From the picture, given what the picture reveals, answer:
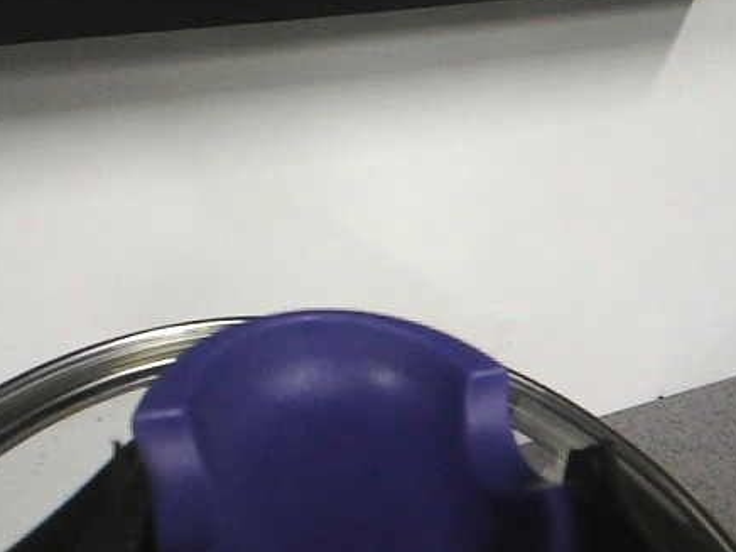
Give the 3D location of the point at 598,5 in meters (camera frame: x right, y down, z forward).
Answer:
(0.116, -0.136, 0.420)

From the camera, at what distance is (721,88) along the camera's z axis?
18.83 inches

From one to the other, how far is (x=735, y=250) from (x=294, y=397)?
19.35 inches

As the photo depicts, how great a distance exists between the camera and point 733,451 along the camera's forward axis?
0.540m

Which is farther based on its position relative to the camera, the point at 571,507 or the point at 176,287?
the point at 176,287

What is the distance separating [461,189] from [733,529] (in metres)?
0.255

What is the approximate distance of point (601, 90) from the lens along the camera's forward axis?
44.5cm

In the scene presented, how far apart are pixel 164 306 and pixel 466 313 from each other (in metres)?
0.175

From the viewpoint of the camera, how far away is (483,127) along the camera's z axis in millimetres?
426

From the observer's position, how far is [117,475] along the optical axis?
0.324 feet

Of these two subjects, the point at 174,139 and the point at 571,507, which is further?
the point at 174,139

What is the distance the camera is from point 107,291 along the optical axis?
38.2 centimetres

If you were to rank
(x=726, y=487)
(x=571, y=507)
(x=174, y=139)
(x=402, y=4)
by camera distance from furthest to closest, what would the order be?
(x=726, y=487) → (x=174, y=139) → (x=402, y=4) → (x=571, y=507)

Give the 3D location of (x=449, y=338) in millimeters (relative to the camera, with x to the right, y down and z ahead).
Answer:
(13, 10, 131)

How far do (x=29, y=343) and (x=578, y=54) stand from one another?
11.92 inches

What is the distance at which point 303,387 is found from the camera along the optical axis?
0.127 metres

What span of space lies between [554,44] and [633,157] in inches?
3.68

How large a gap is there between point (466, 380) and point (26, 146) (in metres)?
0.272

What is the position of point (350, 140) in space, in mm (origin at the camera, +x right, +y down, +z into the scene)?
(-9, -65, 399)

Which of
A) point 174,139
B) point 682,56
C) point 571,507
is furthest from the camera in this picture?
point 682,56

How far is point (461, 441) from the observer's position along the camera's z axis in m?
0.120

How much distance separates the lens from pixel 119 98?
1.132ft

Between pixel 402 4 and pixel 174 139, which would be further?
pixel 174 139
